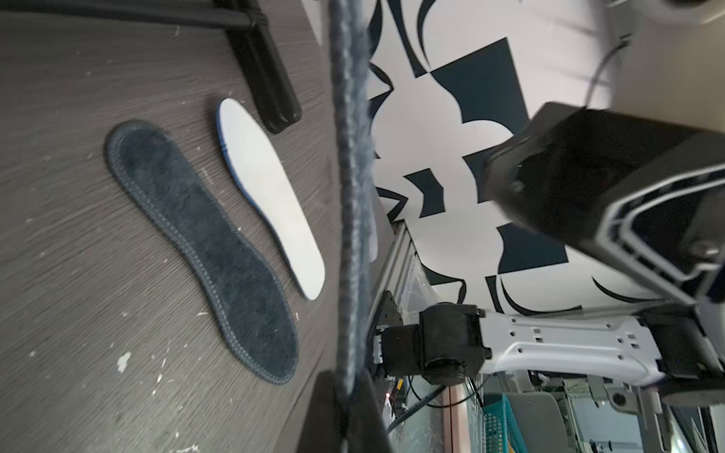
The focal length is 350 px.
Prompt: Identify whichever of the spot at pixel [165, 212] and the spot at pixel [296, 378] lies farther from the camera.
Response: spot at pixel [296, 378]

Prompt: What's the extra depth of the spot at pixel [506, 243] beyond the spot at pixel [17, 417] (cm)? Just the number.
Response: 57.4

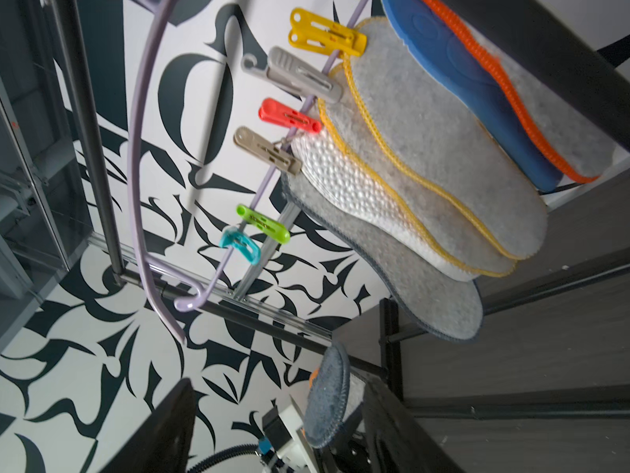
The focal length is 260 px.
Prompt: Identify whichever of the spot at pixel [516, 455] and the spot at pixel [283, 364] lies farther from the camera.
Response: spot at pixel [283, 364]

